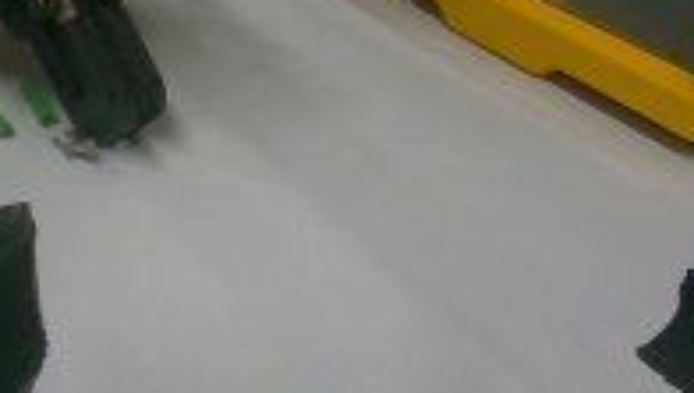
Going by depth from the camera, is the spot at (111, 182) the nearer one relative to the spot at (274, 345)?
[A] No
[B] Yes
[A]
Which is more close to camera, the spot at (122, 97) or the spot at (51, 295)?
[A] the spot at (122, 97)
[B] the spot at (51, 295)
[B]
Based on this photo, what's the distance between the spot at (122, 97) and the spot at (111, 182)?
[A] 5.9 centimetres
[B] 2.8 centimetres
[B]
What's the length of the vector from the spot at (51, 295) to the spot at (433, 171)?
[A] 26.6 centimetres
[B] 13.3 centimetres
[B]
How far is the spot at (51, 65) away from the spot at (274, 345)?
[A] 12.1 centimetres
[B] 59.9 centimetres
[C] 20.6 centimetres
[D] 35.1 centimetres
[A]
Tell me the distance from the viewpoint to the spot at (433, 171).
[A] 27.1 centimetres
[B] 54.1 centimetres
[A]
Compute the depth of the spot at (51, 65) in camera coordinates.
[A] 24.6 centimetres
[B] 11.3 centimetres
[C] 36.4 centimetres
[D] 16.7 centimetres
[A]
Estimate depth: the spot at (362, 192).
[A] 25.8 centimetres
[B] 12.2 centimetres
[A]
